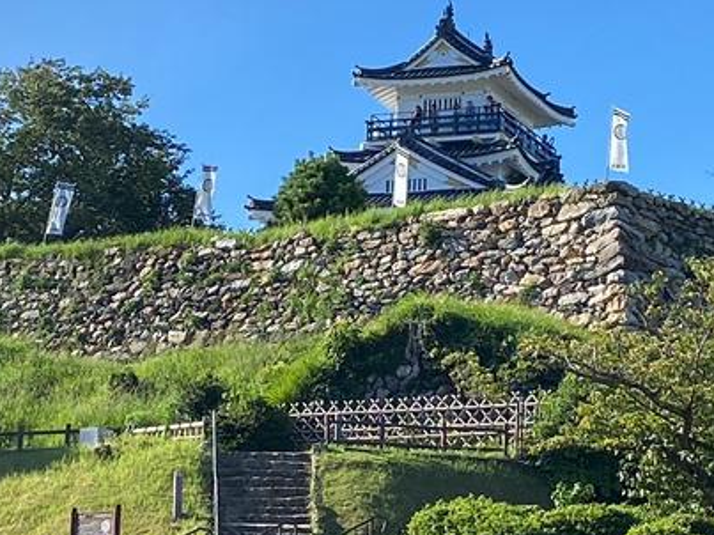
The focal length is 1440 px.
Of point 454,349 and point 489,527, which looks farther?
point 454,349

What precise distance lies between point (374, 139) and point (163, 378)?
62.7 feet

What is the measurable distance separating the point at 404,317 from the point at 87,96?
22.3m

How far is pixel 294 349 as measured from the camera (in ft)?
104

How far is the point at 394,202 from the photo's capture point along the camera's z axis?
41814 mm

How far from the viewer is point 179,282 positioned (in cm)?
3639

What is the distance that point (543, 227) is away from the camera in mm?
32337

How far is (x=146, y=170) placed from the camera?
4704 centimetres

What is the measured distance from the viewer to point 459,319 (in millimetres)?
29221

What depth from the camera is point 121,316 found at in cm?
3637

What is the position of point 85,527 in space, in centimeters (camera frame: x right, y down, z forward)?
(-393, 376, 2065)

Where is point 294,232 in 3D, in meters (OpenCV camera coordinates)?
(-1.56, -0.87, 36.19)

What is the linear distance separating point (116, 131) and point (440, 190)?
11200mm

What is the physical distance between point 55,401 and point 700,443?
1900cm

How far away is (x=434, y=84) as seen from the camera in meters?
48.5

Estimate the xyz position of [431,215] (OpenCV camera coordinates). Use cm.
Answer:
(177, -124, 3431)

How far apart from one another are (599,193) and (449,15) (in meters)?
19.1

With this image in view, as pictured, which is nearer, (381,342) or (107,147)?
(381,342)

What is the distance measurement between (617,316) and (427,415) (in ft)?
17.6

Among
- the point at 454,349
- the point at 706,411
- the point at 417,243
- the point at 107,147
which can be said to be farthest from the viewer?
the point at 107,147

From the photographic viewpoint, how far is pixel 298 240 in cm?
3587

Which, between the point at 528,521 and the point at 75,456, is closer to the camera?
the point at 528,521

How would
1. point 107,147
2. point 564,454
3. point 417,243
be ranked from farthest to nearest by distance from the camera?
point 107,147
point 417,243
point 564,454
